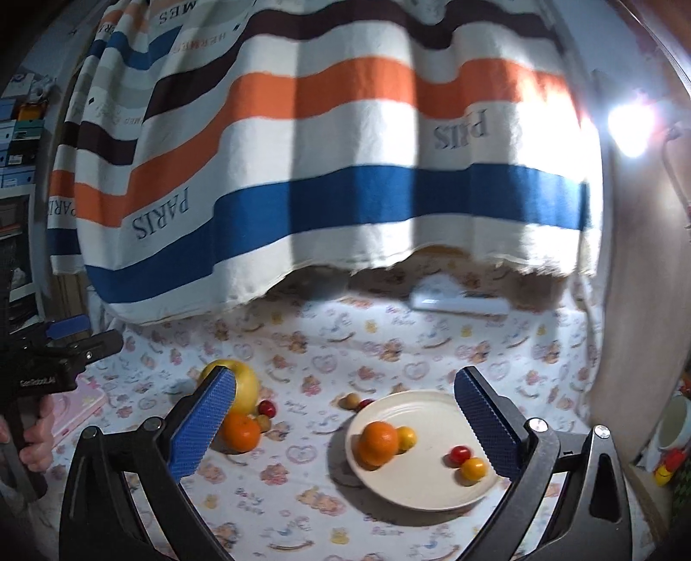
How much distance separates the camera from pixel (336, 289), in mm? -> 374
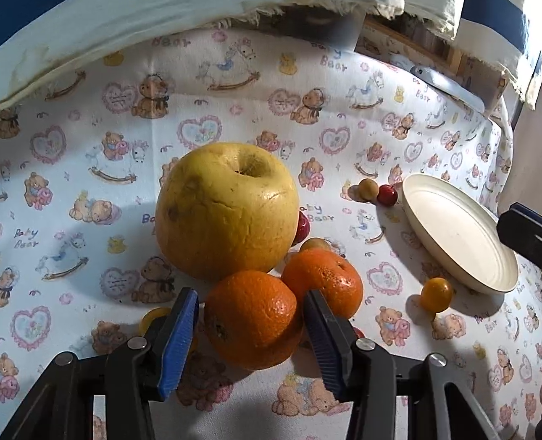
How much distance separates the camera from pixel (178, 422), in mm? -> 92
